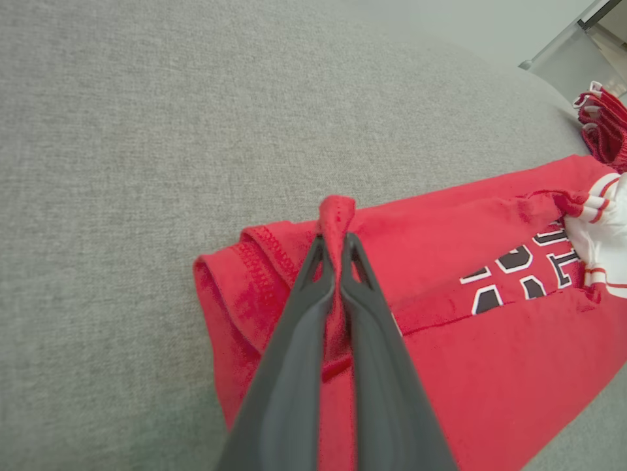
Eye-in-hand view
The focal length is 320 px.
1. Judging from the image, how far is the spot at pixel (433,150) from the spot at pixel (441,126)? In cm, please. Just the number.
3.5
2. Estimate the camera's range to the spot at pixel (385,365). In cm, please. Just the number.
6.3
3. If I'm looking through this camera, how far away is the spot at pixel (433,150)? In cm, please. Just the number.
23.0
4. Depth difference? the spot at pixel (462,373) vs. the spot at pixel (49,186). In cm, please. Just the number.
4.0
